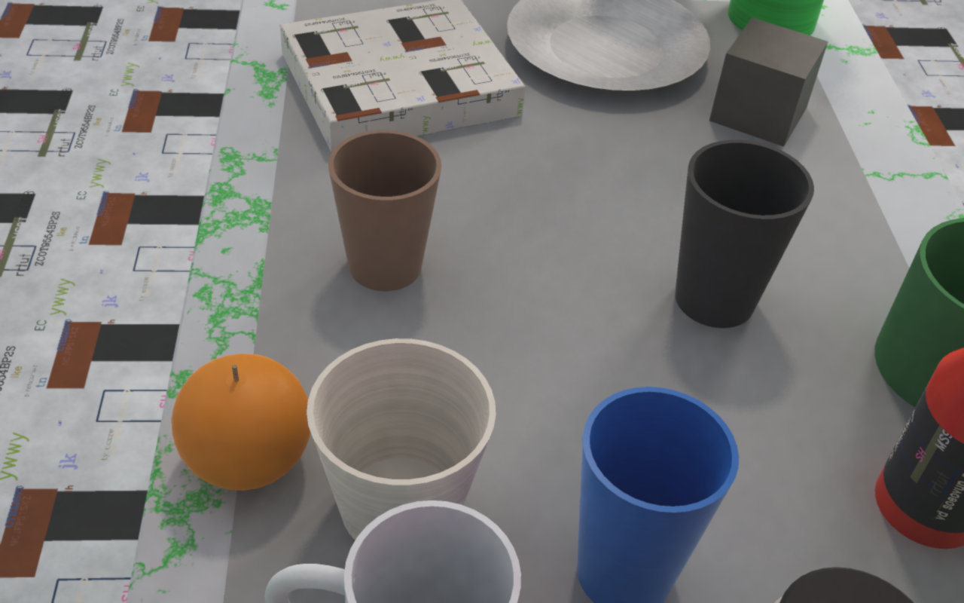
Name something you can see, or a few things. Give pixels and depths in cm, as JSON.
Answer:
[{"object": "cup", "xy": [399, 426], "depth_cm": 57.7}]

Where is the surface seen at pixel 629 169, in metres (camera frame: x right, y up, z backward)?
(0.105, 0.095, -0.787)

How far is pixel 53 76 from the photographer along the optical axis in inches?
76.40

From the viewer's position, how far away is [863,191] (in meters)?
0.79

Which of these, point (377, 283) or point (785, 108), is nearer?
point (377, 283)

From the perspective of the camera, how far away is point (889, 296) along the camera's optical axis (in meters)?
0.71

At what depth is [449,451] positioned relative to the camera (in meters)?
0.57

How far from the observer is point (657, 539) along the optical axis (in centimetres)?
47.4

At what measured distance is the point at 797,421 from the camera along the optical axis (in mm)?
630

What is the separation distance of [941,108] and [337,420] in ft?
5.92

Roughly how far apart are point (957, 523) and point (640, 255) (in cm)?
25.7

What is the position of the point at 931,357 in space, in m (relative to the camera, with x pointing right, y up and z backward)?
(0.253, -0.032, -0.617)

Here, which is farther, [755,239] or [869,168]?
[869,168]

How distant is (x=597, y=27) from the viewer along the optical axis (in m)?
0.91

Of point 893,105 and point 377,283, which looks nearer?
point 377,283

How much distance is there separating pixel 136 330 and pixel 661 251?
1.00 m

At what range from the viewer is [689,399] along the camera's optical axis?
500 mm

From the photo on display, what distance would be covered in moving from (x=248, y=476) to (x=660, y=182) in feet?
1.24
